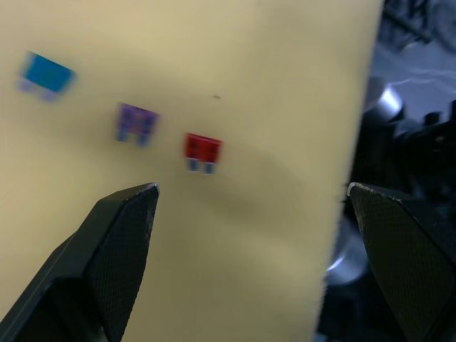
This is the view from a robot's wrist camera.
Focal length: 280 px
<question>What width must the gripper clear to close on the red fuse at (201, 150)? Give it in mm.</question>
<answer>18 mm</answer>
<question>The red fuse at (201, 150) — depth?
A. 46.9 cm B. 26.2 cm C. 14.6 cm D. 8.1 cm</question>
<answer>C. 14.6 cm</answer>
